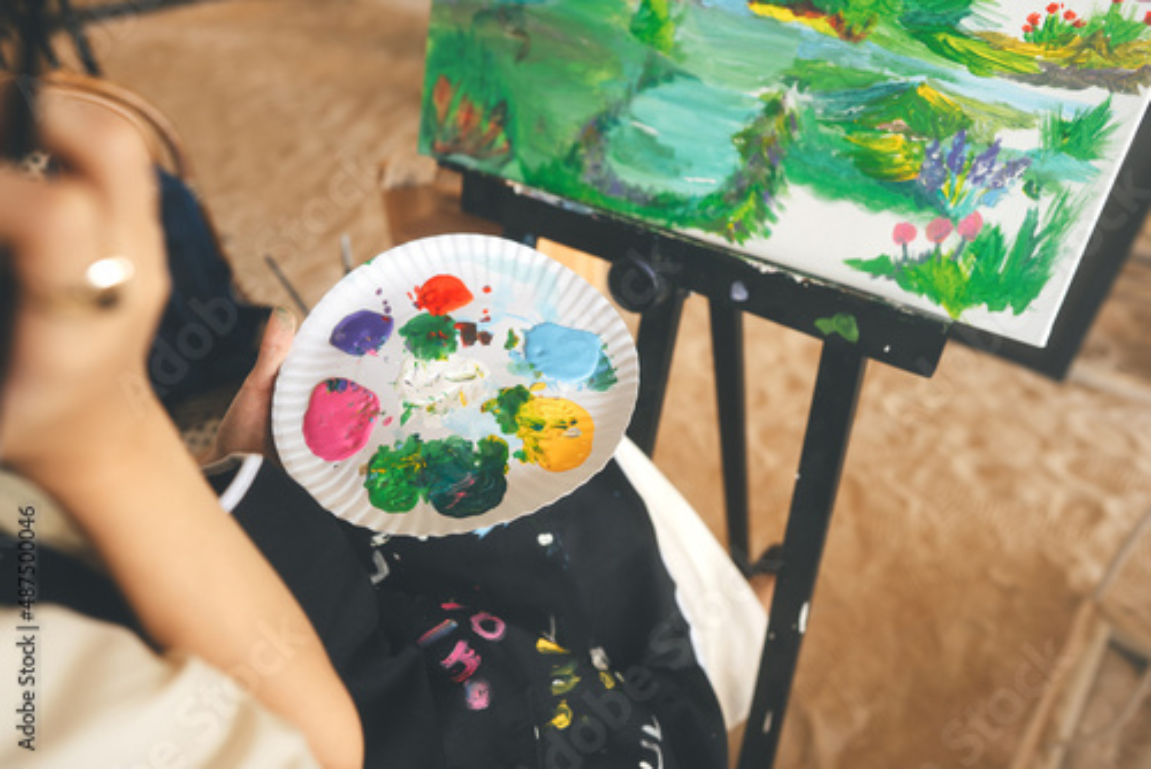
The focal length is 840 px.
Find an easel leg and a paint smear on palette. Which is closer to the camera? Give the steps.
Easel leg: at (733, 424), depth ≈ 56.5 cm
Paint smear on palette: at (438, 475), depth ≈ 40.4 cm
Compare the depths: 40.4 < 56.5
Closer: paint smear on palette
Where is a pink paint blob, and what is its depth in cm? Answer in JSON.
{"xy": [339, 420], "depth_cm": 40.2}
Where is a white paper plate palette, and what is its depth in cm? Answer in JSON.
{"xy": [452, 387], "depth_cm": 41.8}
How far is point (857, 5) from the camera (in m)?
0.39
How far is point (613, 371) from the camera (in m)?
0.42
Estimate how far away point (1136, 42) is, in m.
0.34
